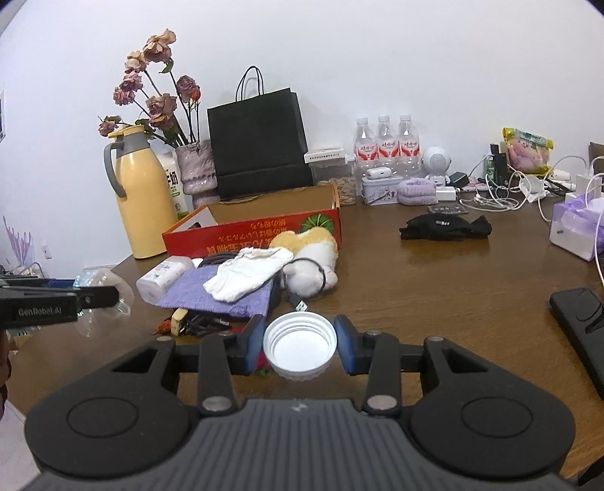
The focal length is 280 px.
Can you tell if the purple cloth near column 188, row 289 is more than 80 cm away from the camera?
no

In this picture, how far from the camera is the plush toy near column 311, row 254?
35.0 cm

What distance separates the point at column 216, row 62 from the camera?
69.0 cm

What's the camera depth reading for the point at column 298, row 237?
39.4 cm

closer to camera: the black glove near column 446, row 229 or the white cloth near column 249, row 278?
the white cloth

More than 20 cm between the camera and the point at column 152, row 207?
yes

Distance from the black glove near column 446, row 229 to the plush toy near column 311, row 254?
23.4 cm

